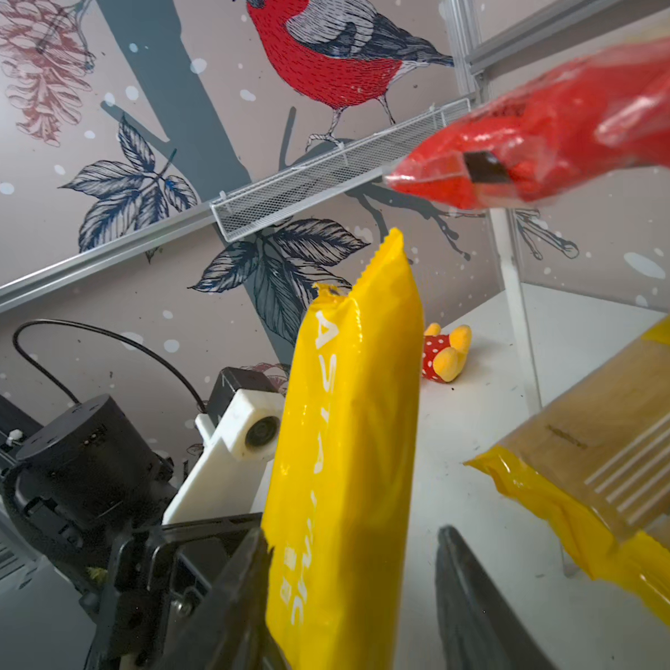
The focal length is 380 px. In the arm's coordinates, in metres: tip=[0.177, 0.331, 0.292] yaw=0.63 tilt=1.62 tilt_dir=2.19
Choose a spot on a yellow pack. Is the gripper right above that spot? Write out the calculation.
Yellow pack: at (338, 503)
Going straight down, the gripper lands: below the picture
Error right in the picture ≈ -0.008 m
Error up in the picture ≈ 0.026 m
Picture right, in the arm's axes = (cos(yaw), sin(yaw)) = (cos(0.63), sin(0.63)) = (0.808, 0.589)
Picture up, in the arm's axes = (-sin(yaw), cos(yaw)) = (-0.589, 0.808)
Move = error right × picture right + error up × picture up = -0.008 × (0.808, 0.589) + 0.026 × (-0.589, 0.808) = (-0.022, 0.016) m
Goal = tip + move = (0.177, 0.331) + (-0.022, 0.016) = (0.155, 0.347) m
Distance to move = √((-0.022)² + 0.016²) = 0.027 m
Lined up (within 0.02 m)? 0.027 ≥ 0.02, so no
